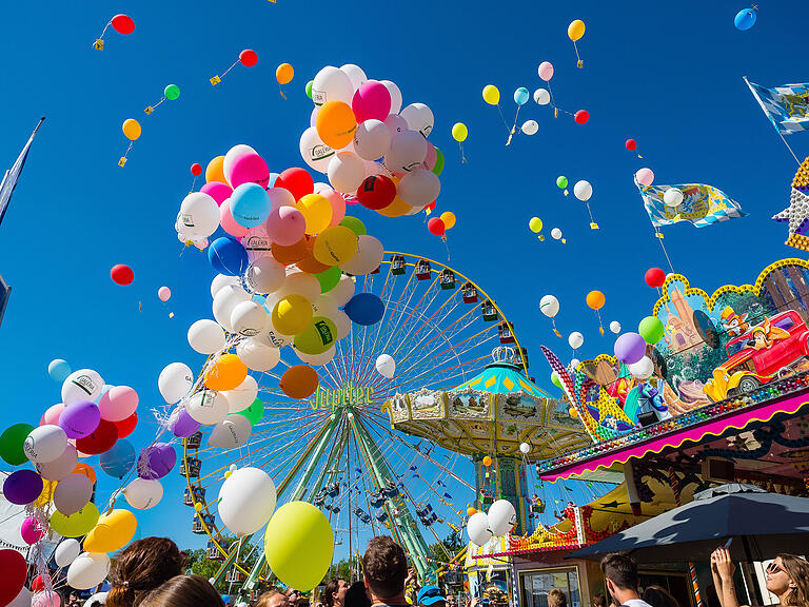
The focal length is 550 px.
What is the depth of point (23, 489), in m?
4.105
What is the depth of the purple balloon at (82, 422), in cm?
421.9
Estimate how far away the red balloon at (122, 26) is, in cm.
597.7
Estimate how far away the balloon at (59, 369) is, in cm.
533.6
